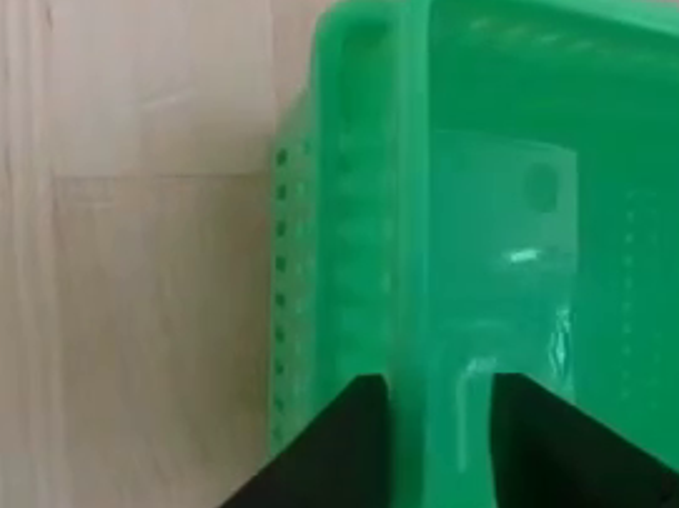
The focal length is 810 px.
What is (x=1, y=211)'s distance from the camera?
0.15 meters

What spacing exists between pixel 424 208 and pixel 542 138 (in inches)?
3.67

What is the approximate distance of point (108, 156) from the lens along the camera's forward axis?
15.8 centimetres

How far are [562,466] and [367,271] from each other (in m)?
0.05

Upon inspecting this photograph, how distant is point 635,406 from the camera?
20.7 cm

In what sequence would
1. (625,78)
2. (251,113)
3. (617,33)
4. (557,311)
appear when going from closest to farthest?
1. (617,33)
2. (625,78)
3. (251,113)
4. (557,311)

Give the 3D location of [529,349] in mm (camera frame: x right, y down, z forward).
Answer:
(46, 23, 195)

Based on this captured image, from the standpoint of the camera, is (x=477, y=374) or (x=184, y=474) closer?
(x=184, y=474)

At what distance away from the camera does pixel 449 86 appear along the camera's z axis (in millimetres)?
151

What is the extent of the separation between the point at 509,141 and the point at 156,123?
0.257 feet

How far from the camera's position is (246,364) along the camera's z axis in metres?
0.17

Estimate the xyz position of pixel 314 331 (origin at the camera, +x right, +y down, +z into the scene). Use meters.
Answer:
(-0.004, 0.012, 0.130)

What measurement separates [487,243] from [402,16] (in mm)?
91

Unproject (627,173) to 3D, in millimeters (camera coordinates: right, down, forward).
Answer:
(72, -20, 200)

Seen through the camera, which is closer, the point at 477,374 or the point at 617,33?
the point at 617,33

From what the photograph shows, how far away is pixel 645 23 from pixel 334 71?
0.05 metres

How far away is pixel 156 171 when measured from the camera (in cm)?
16.3

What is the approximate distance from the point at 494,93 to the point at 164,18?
6.7cm

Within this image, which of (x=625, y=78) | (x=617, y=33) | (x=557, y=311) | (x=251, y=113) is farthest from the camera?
(x=557, y=311)

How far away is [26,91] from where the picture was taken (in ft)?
0.50

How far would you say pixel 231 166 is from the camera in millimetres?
169

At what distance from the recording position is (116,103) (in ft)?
0.52
